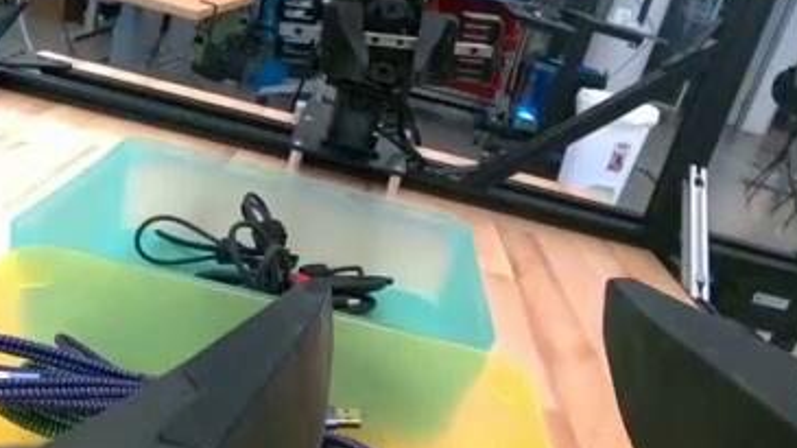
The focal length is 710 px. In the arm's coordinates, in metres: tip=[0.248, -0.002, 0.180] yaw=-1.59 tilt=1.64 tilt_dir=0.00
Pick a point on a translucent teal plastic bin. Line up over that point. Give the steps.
Translucent teal plastic bin: at (352, 228)
Spot straight below the gripper: below the image
Error right in the image ≈ -0.019 m
Error up in the image ≈ 0.406 m
Image right, in the arm's axes = (cos(yaw), sin(yaw)) = (cos(-1.59), sin(-1.59)) = (-0.019, -1.000)
Image up, in the arm's axes = (-sin(yaw), cos(yaw)) = (1.000, -0.019)
Move = error right * image right + error up * image up = -0.019 * (-0.019, -1.000) + 0.406 * (1.000, -0.019) = (0.406, 0.011) m
Target = tip + move = (0.248, -0.002) + (0.406, 0.011) = (0.654, 0.009) m
Distance to move = sqrt(0.406^2 + 0.011^2) = 0.406 m
Lined up before the move (within 0.02 m)? 0.406 >= 0.02, so no
